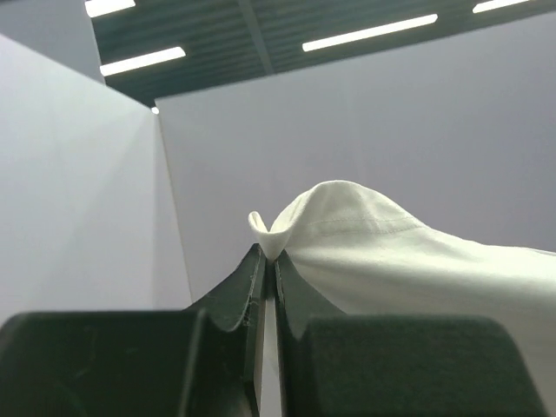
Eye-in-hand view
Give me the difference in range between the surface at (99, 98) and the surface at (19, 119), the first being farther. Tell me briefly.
Estimated 0.140 metres.
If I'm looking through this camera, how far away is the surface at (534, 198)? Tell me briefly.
Somewhere near 0.607 metres.
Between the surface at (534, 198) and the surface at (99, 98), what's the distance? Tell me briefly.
Just about 0.771 metres.
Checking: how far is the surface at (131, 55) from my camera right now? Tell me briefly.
The surface at (131, 55) sits about 2.672 metres away.
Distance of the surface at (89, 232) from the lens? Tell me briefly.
Close to 0.480 metres.
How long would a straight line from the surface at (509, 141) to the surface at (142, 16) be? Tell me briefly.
About 2.476 metres, straight-line.
